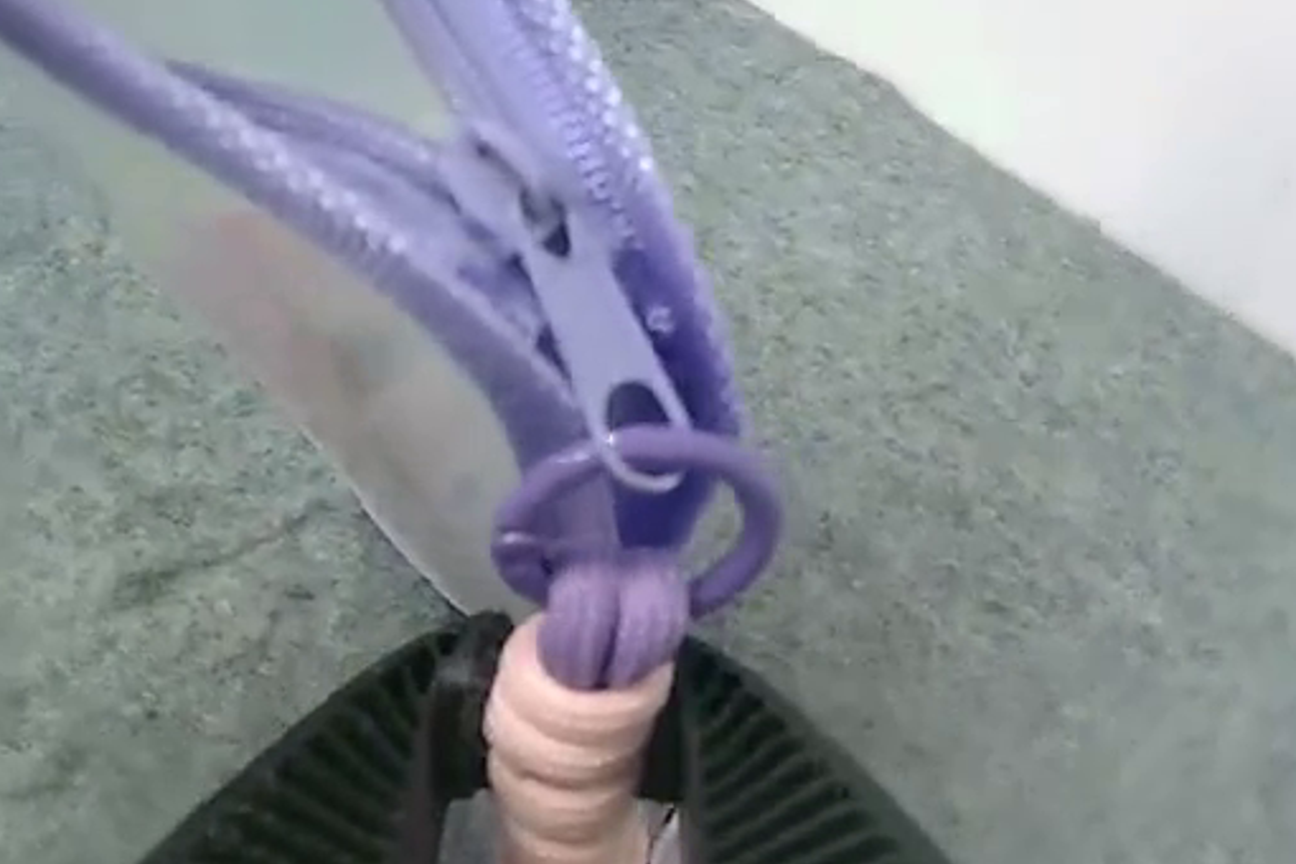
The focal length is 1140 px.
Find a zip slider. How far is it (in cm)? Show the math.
Pixel: (621, 382)
Edge pixels: (477, 126), (679, 482)
Size in the image = sqrt((679 - 477)^2 + (482 - 126)^2) = 409 px
Actual size ≈ 3.8 cm
Distance from the camera = focal length * actual size / size in the image = 1140 * 3.8 / 409 = 10.6 cm
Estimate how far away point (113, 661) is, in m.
0.245
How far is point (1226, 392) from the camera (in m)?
0.391
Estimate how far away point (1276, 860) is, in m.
0.271
